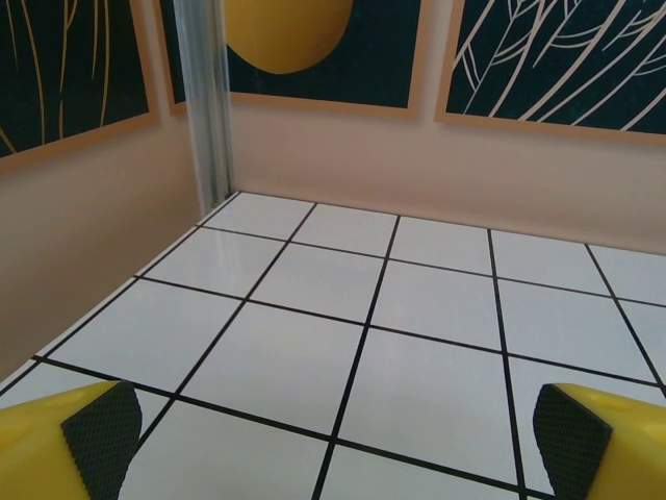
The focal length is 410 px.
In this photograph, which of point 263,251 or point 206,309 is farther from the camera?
point 263,251

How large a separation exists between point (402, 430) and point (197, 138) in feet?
1.31

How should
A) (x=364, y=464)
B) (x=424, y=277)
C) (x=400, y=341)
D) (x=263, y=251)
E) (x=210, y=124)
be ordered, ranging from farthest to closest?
(x=210, y=124) → (x=263, y=251) → (x=424, y=277) → (x=400, y=341) → (x=364, y=464)

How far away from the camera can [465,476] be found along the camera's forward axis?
212mm

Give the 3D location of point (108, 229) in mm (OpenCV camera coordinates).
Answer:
(-201, -21, 369)

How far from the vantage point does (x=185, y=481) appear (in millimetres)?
205

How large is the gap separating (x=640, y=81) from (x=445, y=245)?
0.24 m

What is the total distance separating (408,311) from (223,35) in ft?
1.21

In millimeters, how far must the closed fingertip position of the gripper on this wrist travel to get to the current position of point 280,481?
142

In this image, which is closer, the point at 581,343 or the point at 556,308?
the point at 581,343

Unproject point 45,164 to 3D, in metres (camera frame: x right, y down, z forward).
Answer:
(-0.216, -0.067, 0.307)

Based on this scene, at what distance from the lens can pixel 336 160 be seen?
0.50 m

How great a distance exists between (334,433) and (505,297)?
0.649 ft

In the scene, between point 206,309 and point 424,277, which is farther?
point 424,277

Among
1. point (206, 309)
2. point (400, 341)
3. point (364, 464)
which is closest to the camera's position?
point (364, 464)

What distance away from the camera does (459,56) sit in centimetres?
41.4

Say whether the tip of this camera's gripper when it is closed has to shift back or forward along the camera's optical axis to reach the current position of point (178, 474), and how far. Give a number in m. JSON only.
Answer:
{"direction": "forward", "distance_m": 0.114}

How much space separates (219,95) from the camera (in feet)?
1.59

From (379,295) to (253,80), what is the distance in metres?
0.30

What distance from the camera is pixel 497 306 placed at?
33.7cm

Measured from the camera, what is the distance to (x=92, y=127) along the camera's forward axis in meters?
0.35

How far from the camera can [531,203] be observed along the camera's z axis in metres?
0.46

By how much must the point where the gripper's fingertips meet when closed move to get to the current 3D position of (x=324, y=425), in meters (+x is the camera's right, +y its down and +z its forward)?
(-0.005, 0.065, 0.143)

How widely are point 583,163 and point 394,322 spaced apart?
11.28 inches

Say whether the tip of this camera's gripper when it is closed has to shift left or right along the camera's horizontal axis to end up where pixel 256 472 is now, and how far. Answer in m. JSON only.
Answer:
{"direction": "left", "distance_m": 0.040}

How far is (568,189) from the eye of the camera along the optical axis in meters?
0.45

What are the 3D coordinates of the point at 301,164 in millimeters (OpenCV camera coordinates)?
(-37, -110, 515)
